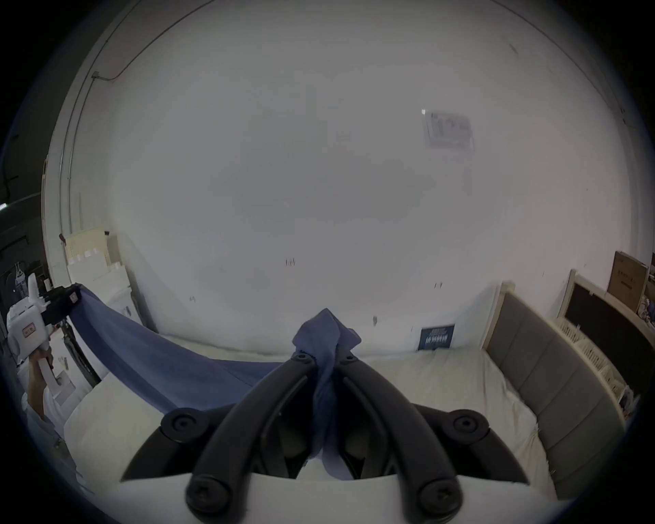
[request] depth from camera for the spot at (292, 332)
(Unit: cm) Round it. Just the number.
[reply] 87
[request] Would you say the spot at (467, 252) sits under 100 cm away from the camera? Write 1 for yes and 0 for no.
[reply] 1
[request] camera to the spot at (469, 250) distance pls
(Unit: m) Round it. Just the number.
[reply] 0.69
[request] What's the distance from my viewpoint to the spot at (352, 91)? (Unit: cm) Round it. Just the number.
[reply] 56
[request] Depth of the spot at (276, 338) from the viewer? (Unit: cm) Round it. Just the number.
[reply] 89
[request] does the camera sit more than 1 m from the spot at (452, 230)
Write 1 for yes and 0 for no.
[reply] 0
